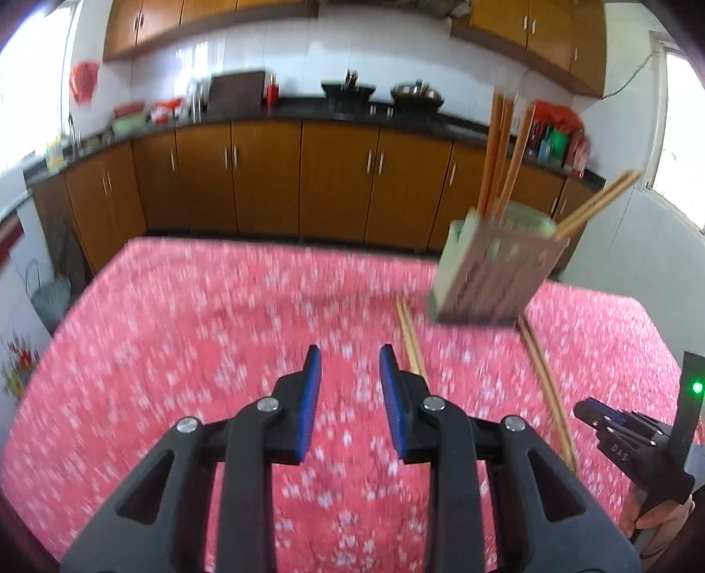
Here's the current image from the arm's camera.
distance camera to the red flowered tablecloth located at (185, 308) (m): 0.283
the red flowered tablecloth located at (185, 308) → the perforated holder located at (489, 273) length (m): 0.352
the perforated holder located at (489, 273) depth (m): 0.263
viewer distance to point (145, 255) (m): 0.351
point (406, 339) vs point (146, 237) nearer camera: point (406, 339)
